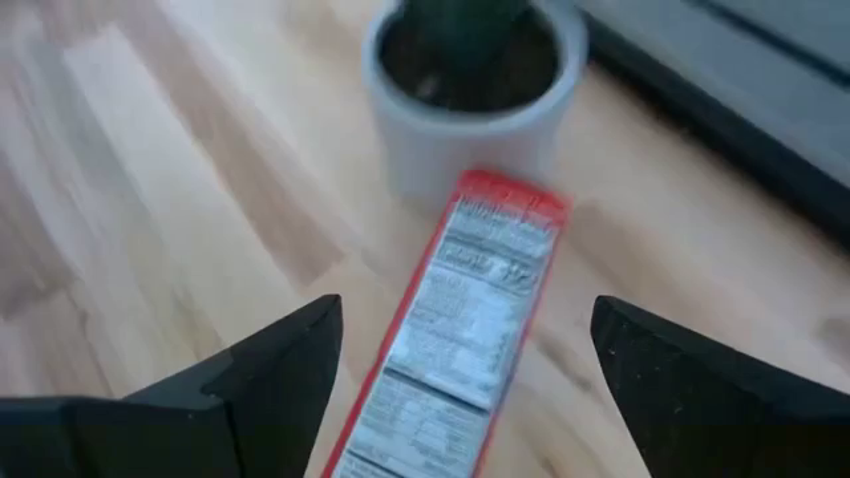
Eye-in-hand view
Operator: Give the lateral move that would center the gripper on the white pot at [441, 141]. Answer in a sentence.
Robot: The off-center distance of the white pot at [441, 141] from the gripper centerline is 0.5 cm to the left.
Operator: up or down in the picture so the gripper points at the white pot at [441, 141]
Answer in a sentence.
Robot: For pointing at the white pot at [441, 141], the required shift in the wrist image is up.
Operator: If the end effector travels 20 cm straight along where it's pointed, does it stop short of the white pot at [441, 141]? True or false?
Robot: false
